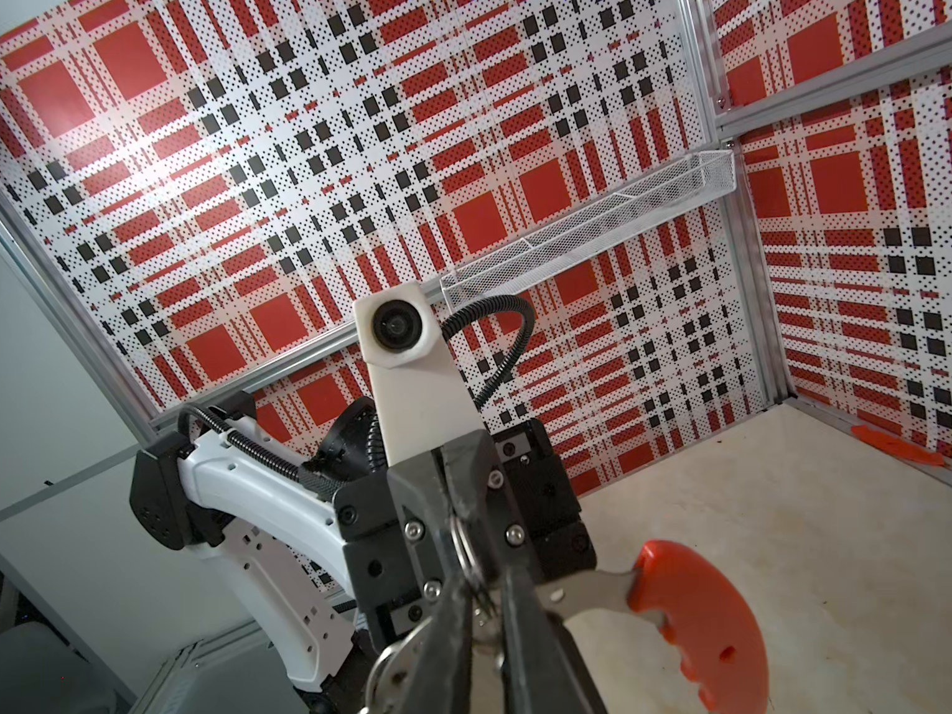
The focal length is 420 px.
Quick check: width of the red segment at 53,94? Answer in a sentence.
=> The real-world width of the red segment at 53,94 is close to 2.6 in.
